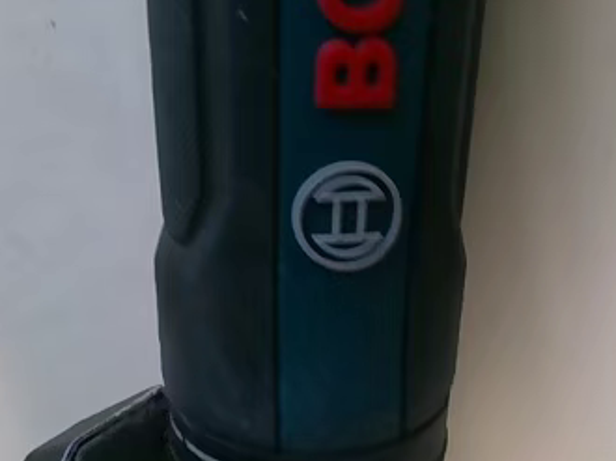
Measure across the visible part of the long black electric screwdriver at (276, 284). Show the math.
True size ≈ 3.3 cm
Edge pixels: (157, 284), (462, 284)
Apparent size = 462 - 157 = 305 px
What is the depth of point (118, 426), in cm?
8.9
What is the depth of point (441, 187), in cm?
7.2
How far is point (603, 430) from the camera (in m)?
0.11
